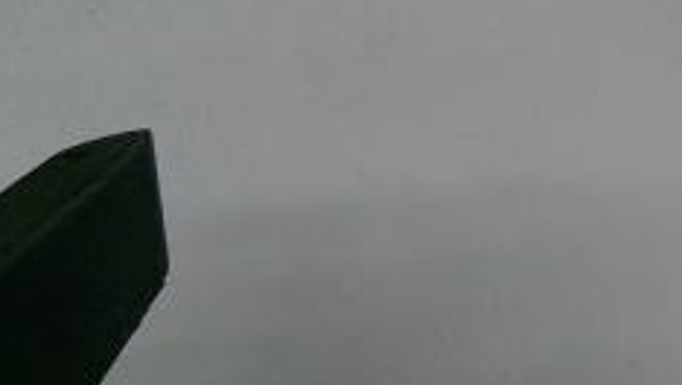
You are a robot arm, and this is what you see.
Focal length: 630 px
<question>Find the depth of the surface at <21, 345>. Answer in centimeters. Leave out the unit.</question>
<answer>7.0</answer>
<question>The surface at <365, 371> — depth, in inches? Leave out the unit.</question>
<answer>5.8</answer>
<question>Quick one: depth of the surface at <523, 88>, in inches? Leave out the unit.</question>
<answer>7.6</answer>
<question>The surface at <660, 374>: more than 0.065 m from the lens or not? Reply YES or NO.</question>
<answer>YES.</answer>
